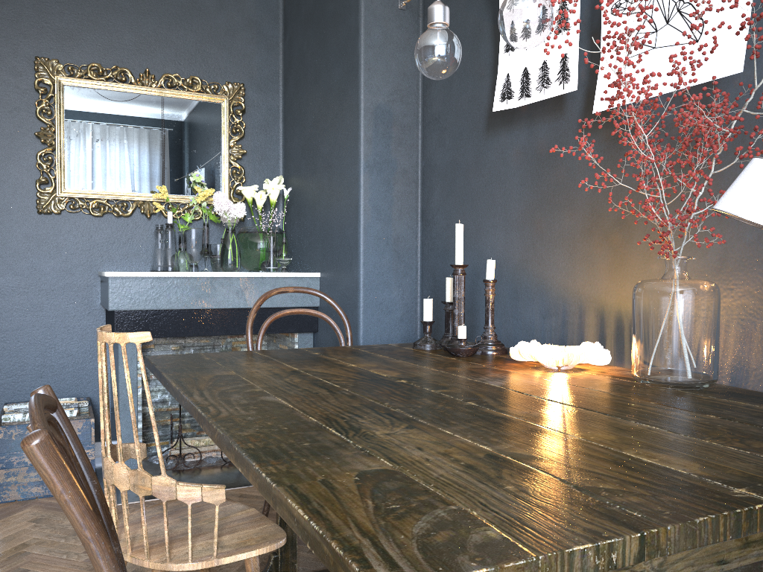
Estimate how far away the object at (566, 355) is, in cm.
171.8
